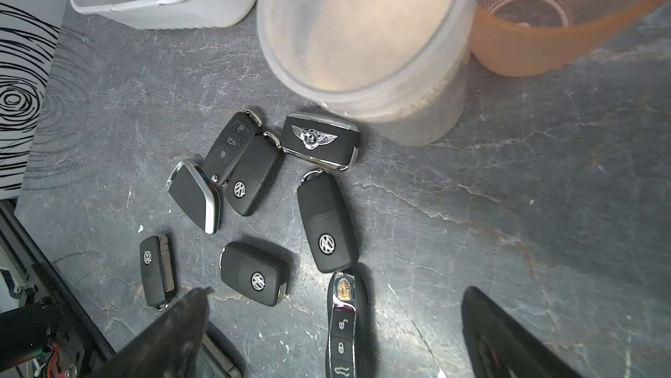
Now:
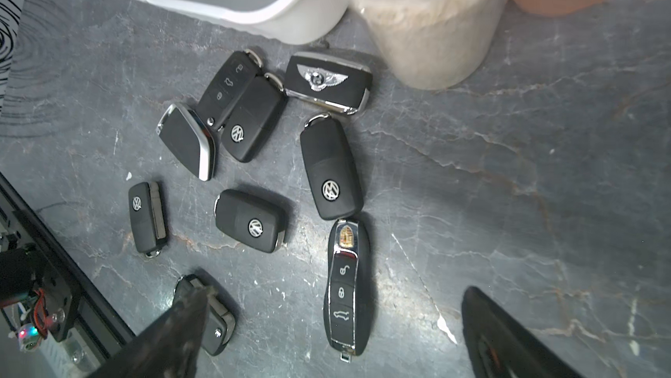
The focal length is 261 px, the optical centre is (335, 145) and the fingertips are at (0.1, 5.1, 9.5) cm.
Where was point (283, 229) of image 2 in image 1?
[284, 282]
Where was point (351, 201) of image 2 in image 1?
[347, 254]
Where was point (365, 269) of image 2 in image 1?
[363, 322]
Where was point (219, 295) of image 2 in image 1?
[226, 348]
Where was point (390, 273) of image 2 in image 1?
[389, 325]
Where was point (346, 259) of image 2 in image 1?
[344, 313]
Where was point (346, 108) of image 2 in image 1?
[338, 165]
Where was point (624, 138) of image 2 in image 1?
[597, 189]
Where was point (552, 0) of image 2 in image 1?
[512, 68]
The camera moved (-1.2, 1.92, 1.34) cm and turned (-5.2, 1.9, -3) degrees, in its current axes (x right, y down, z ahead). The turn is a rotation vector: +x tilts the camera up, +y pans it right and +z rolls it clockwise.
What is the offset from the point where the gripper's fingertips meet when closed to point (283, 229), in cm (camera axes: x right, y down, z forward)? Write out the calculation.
Match in image 1: (284, 282)
Lens distortion: small, but non-square pixels can throw off triangulation
Depth ≈ 19.9 cm
Right of the camera ≈ -4.0 cm
Down from the camera ≈ 6.0 cm
From the fingertips = (right, down, depth) − fingertips = (-4.0, 6.0, 19.9) − (0.1, 5.1, 9.5) = (-4.1, 0.9, 10.4) cm
Would the fingertips close on that exact spot? no
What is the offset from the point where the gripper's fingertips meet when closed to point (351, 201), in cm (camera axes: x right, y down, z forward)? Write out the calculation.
Match in image 1: (347, 254)
Lens distortion: small, but non-square pixels can throw off triangulation
Depth ≈ 17.1 cm
Right of the camera ≈ 1.1 cm
Down from the camera ≈ 3.4 cm
From the fingertips = (right, down, depth) − fingertips = (1.1, 3.4, 17.1) − (0.1, 5.1, 9.5) = (1.0, -1.7, 7.6) cm
Would the fingertips close on that exact spot? no
